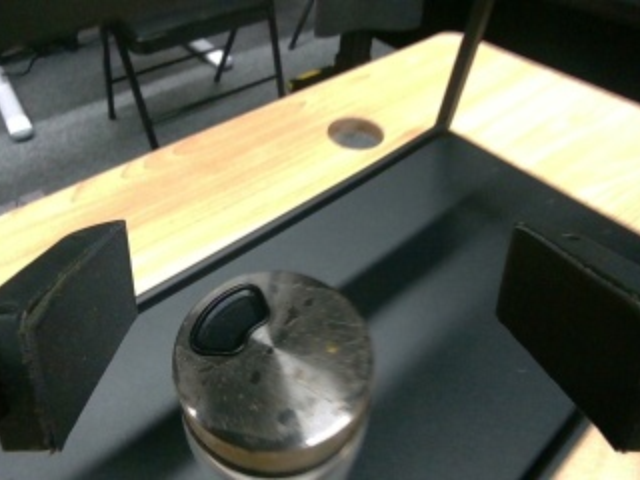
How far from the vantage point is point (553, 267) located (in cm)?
8.9

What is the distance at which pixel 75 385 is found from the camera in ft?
0.24

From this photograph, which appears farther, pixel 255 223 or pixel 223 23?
pixel 223 23

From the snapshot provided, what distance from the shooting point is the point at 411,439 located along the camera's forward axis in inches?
7.69

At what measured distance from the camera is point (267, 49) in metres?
2.33

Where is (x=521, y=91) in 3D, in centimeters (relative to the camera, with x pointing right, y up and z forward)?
(20.3, 15.2, 46.0)

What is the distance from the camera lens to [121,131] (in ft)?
5.66

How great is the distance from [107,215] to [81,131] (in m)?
1.70

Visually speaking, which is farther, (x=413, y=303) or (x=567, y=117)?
(x=567, y=117)

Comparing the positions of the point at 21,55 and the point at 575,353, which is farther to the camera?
the point at 21,55

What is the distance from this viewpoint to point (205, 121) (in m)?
1.76

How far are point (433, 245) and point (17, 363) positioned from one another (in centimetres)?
25.5

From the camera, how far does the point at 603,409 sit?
0.08 meters

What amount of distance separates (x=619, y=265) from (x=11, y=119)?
2.10 metres

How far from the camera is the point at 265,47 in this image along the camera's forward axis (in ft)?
7.67

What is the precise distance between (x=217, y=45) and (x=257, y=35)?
296 mm

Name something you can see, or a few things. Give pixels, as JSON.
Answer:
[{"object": "little shaker jar", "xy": [275, 365]}]

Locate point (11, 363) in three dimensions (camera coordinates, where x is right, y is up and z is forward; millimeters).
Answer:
(-46, -18, 60)
